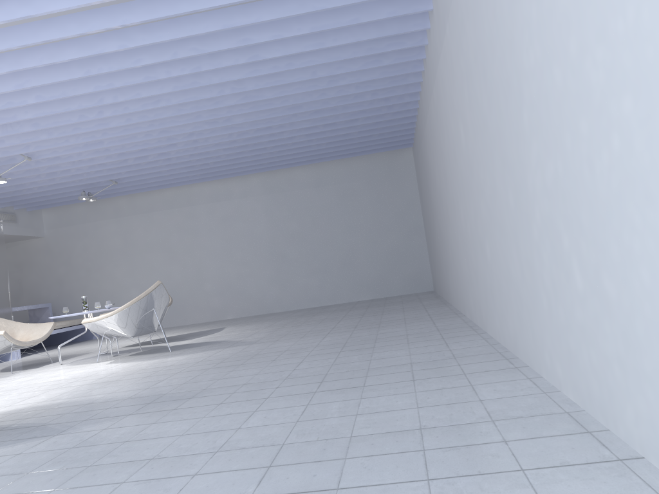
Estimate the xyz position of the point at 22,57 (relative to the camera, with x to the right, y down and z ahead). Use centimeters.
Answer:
(-234, -144, 434)

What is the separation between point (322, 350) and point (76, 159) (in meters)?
4.68

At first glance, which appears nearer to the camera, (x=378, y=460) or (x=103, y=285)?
(x=378, y=460)

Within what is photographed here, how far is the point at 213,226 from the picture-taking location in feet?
34.0

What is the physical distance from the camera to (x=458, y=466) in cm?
161

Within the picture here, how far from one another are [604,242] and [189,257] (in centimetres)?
947

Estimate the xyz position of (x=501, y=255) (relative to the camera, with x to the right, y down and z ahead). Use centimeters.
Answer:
(92, 5, 306)

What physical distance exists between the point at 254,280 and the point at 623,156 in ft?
30.1

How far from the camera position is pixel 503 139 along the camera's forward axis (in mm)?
2589

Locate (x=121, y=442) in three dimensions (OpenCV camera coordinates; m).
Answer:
(-0.89, 0.84, 2.45)

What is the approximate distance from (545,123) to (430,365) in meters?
1.65

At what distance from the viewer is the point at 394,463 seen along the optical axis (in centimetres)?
171

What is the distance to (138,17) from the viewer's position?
3.87 metres

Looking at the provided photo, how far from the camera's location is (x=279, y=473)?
1772 mm

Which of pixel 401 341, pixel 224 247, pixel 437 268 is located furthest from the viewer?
pixel 224 247

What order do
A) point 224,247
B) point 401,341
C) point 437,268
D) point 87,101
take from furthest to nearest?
point 224,247 > point 437,268 > point 87,101 > point 401,341

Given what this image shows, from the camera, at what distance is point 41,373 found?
5703mm

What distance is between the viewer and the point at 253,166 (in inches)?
374

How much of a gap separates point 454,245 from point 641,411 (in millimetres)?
3947

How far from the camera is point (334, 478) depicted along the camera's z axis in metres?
1.66

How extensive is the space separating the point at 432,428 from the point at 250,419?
88 cm

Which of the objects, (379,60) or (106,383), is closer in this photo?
(106,383)

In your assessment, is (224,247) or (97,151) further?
(224,247)
